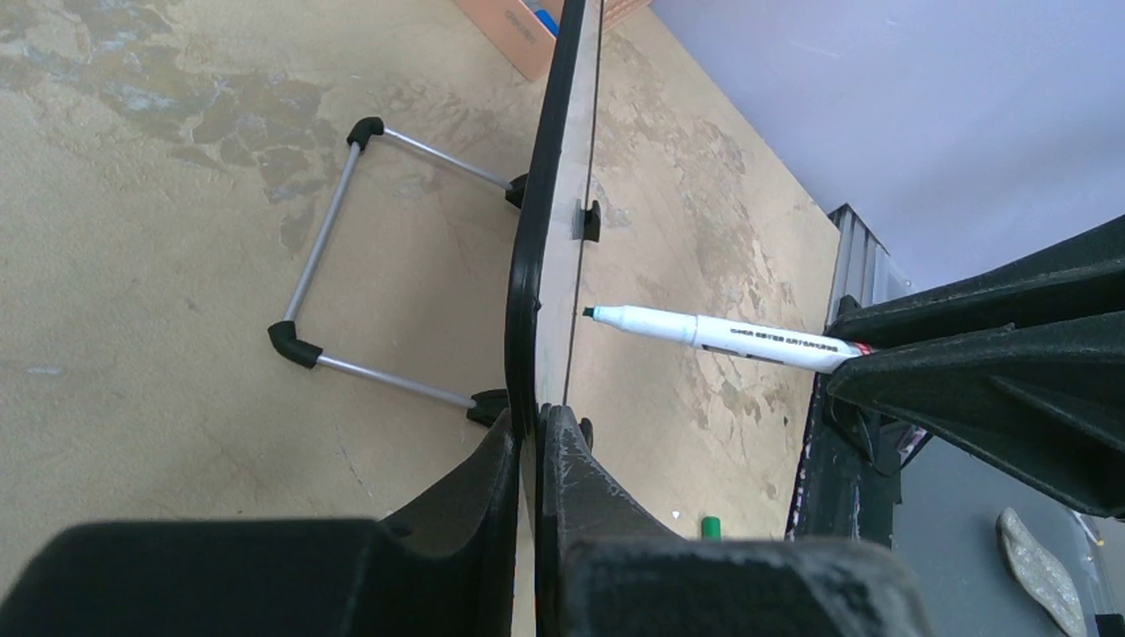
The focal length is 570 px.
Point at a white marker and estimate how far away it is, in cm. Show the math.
Position in the image: (779, 345)
Endpoints: (585, 309), (848, 359)
Apparent size = √((848 − 585)² + (359 − 309)²) = 268 px
Real size ≈ 7.5 cm
Distance from the camera = focal length × real size ÷ apparent size = 570 × 7.5 ÷ 268 = 16.0 cm
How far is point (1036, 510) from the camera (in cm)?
71.5
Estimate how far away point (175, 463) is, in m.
0.216
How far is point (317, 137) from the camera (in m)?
0.318
